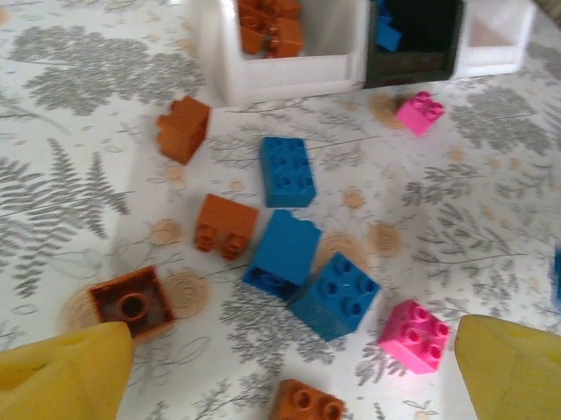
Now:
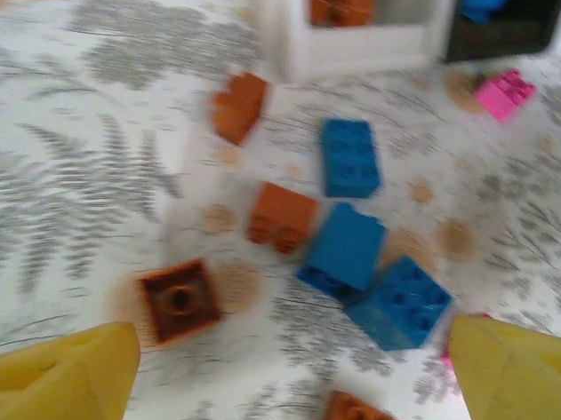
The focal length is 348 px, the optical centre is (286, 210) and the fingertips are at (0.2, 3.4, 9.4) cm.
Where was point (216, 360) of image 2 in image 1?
[170, 363]
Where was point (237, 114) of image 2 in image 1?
[181, 136]
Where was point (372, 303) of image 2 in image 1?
[310, 297]
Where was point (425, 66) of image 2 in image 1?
[350, 90]
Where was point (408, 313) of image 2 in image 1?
[342, 301]
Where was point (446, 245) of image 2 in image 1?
[377, 244]
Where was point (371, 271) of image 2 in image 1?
[309, 267]
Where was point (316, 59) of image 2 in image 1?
[254, 85]
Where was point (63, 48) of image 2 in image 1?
[5, 76]
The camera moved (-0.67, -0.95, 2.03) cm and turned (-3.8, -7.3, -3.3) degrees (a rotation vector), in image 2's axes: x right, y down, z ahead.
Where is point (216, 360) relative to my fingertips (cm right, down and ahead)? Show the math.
Match in image 1: (170, 363)
Lens distortion: small
Without the rotation = (170, 363) rotated by (3.8, 7.3, 3.3) degrees = (212, 326)
Parallax in y = 326 - 360 = -34 px
Pixels from centre = 326 - 210 = 116 px
Depth = (focal length · move down - pixels from centre · move ahead) / parallax = (348 · (-0.95) - 116 · 2.03) / (-34) = (-330.6 - 235.48) / (-34) = -566.08 / (-34) = 16.6 cm
Right of the camera = (x - centre x) · depth / focal length = (216 - 286) · 16.6 / 348 = -3.3 cm
Down from the camera = (y - centre y) · depth / focal length = (360 - 210) · 16.6 / 348 = 7.2 cm
Offset = (right, down, depth) - fingertips = (-3.3, 7.2, 16.6) - (0.2, 3.4, 9.4) = (-3.5, 3.8, 7.2) cm
Between the fingers? no
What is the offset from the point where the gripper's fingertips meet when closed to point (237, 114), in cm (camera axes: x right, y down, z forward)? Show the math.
Match in image 1: (181, 136)
Lens distortion: small
Without the rotation = (181, 136) rotated by (3.8, 7.3, 3.3) degrees = (231, 109)
Parallax in x = 231 - 237 = -6 px, too small to triangulate
Estimated depth ≈ 19.4 cm
Right of the camera = (x - centre x) · depth / focal length = (237 - 286) · 19.4 / 348 = -2.7 cm
Down from the camera = (y - centre y) · depth / focal length = (114 - 210) · 19.4 / 348 = -5.4 cm
Offset = (right, down, depth) - fingertips = (-2.7, -5.4, 19.4) - (0.2, 3.4, 9.4) = (-2.9, -8.8, 10.0) cm
Between the fingers? no
